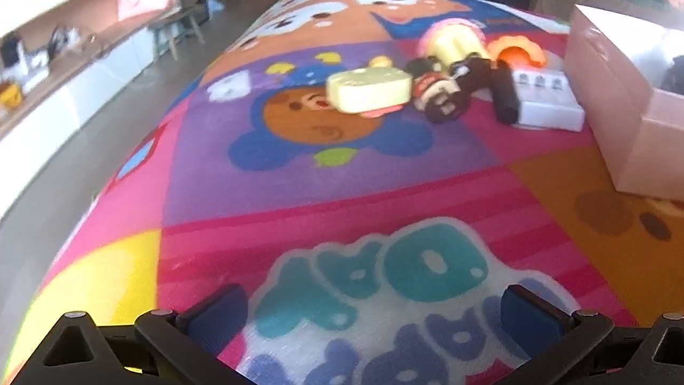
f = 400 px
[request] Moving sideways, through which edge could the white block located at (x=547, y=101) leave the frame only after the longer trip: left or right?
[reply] left
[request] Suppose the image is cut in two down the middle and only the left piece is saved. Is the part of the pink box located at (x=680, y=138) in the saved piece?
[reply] no
